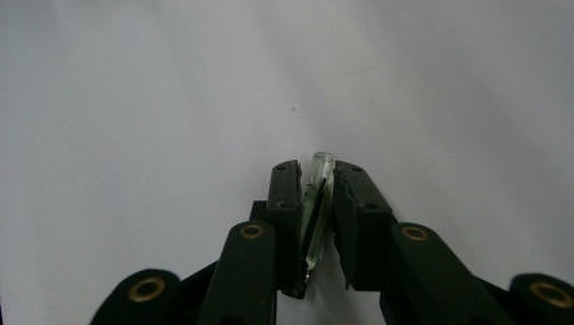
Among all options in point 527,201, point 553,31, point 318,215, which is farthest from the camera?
point 553,31

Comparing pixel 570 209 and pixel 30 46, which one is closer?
pixel 570 209

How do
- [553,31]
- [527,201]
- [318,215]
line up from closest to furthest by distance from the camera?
1. [318,215]
2. [527,201]
3. [553,31]

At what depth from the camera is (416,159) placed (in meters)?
0.12

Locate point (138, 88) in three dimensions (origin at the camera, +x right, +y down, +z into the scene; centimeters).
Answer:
(-6.9, -3.4, 13.6)

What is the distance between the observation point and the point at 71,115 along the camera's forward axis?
0.13m

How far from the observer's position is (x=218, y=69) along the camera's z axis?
0.14 meters

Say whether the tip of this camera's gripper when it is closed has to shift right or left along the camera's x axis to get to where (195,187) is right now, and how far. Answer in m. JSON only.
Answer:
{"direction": "left", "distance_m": 0.046}

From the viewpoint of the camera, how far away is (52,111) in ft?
0.44

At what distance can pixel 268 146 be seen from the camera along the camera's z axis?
0.405ft

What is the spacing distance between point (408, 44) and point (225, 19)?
0.09 m

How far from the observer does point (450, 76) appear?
12.8cm

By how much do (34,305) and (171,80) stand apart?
10.4cm

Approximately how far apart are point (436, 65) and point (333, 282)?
0.10 meters

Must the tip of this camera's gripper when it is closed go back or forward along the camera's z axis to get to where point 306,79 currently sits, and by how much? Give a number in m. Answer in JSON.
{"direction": "forward", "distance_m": 0.019}

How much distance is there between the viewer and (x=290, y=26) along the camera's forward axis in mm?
141

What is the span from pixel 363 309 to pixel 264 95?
0.09 meters

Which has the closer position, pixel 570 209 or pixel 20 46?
pixel 570 209

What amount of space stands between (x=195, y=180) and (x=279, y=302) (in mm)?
57

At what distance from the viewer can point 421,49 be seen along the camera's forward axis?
133 millimetres

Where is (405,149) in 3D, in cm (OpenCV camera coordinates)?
(4.8, -0.5, 11.9)

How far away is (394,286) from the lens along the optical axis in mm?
66

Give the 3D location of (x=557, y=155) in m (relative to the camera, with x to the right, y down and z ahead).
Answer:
(0.106, -0.003, 0.115)

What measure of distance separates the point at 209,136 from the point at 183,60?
0.139ft

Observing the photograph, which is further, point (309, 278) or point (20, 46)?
point (20, 46)

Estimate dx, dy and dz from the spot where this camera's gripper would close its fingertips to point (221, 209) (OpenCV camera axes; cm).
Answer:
(-3.5, 1.2, 0.4)

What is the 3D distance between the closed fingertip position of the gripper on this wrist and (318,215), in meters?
0.03
